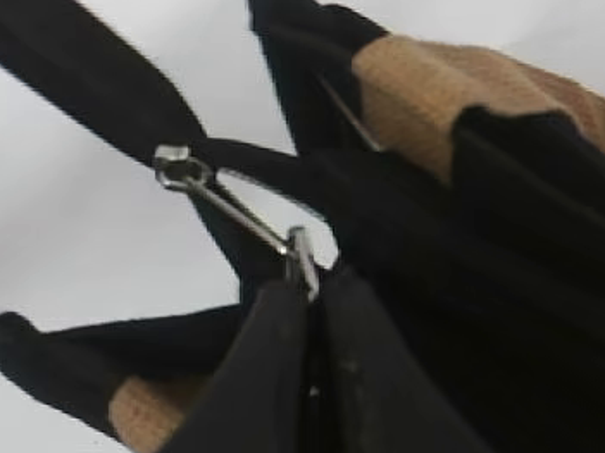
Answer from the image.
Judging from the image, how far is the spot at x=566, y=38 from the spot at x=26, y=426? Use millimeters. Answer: about 280mm
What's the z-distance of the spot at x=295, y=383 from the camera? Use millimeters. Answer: about 91mm
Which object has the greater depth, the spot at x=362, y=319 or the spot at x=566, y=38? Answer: the spot at x=566, y=38
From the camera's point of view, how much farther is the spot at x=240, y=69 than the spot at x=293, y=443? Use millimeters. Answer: about 306mm
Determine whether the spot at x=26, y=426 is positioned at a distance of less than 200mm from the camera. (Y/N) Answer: N
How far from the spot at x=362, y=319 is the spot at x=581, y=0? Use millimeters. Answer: about 276mm
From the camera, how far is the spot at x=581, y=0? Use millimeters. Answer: about 338mm
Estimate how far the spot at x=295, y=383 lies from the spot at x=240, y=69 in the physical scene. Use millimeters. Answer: about 310mm
